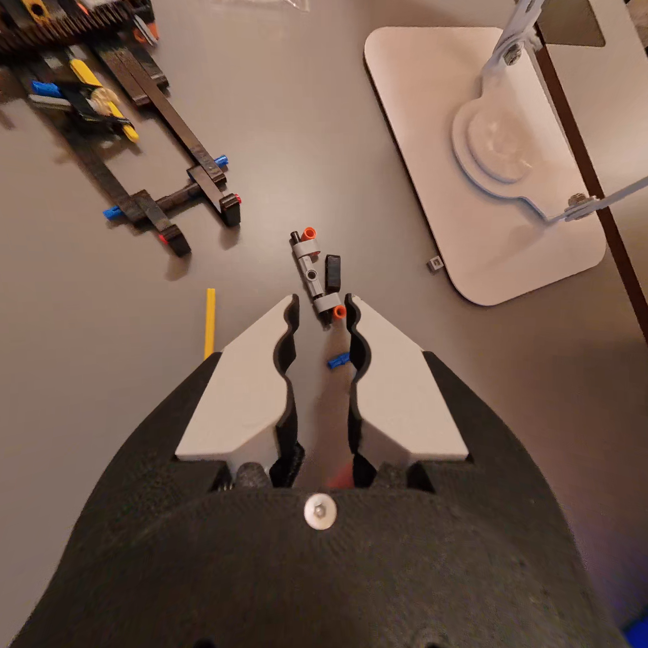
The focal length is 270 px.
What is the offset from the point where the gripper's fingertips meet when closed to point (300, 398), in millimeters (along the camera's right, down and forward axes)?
(-14, 57, 2)

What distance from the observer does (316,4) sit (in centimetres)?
20.0

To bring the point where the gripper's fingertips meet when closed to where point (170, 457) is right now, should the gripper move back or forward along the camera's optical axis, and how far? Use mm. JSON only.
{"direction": "back", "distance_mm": 91}

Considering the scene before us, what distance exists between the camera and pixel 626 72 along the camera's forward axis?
290 millimetres

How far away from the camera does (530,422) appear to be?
0.191 meters

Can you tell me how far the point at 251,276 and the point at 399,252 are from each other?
100 millimetres

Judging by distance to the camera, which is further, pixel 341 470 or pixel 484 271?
pixel 484 271

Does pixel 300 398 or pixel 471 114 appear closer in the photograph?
pixel 300 398

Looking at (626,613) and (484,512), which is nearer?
(484,512)

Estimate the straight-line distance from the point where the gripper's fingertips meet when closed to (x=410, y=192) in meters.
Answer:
0.110

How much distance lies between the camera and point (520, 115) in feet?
0.745

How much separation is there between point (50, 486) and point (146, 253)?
0.115 metres

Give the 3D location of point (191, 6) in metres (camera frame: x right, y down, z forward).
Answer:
(-0.085, -0.203, 0.174)

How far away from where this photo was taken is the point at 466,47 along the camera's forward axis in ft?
0.749

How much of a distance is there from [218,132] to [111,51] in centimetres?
6.3

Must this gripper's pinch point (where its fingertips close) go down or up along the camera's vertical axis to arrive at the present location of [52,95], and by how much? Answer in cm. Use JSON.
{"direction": "up", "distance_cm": 9.4}

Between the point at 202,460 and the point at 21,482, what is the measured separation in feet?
0.407

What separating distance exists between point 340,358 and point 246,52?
20.9 centimetres

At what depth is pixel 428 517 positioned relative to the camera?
1.92 inches

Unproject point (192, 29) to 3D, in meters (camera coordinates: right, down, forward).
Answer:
(-0.083, -0.186, 0.172)

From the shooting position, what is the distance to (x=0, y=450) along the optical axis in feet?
0.387

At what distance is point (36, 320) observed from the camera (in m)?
0.129

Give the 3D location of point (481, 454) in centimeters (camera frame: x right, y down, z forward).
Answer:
(3.7, 3.0, 6.3)

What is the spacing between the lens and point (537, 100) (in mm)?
239

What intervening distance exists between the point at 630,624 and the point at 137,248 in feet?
1.294

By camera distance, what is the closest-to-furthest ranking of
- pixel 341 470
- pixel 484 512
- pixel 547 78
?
1. pixel 484 512
2. pixel 341 470
3. pixel 547 78

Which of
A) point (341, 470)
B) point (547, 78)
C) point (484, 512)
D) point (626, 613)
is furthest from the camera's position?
point (547, 78)
